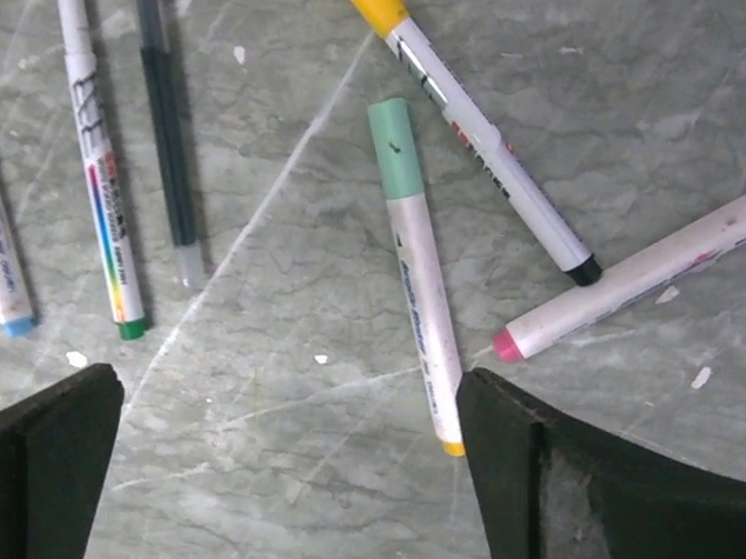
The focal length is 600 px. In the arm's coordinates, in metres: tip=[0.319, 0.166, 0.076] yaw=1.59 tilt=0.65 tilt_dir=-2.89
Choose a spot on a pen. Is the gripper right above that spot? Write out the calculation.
Pen: at (432, 71)
Spot straight below the gripper: (330, 313)
Gap right in the image ≈ 0.033 m
Gap up in the image ≈ 0.079 m
Image right, in the arm's axes = (cos(yaw), sin(yaw)) = (cos(1.59), sin(1.59)) = (-0.019, 1.000)
Image up, in the arm's axes = (-sin(yaw), cos(yaw)) = (-1.000, -0.019)
Move = gap right · image right + gap up · image up = 0.033 · (-0.019, 1.000) + 0.079 · (-1.000, -0.019) = (-0.080, 0.031) m
Goal = tip + move = (0.319, 0.166) + (-0.080, 0.031) = (0.239, 0.197) m
Length of the move = √((-0.080)² + 0.031²) = 0.086 m
Lined up (within 0.02 m)? 0.086 ≥ 0.02, so no
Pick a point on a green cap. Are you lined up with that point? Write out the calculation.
Green cap: at (388, 115)
Spot straight below the gripper: (330, 313)
Gap right in the image ≈ 0.019 m
Gap up in the image ≈ 0.067 m
Image right, in the arm's axes = (cos(yaw), sin(yaw)) = (cos(1.59), sin(1.59)) = (-0.019, 1.000)
Image up, in the arm's axes = (-sin(yaw), cos(yaw)) = (-1.000, -0.019)
Move = gap right · image right + gap up · image up = 0.019 · (-0.019, 1.000) + 0.067 · (-1.000, -0.019) = (-0.067, 0.018) m
Goal = tip + move = (0.319, 0.166) + (-0.067, 0.018) = (0.252, 0.184) m
Length of the move = √((-0.067)² + 0.018²) = 0.069 m
Lined up (within 0.02 m)? 0.069 ≥ 0.02, so no
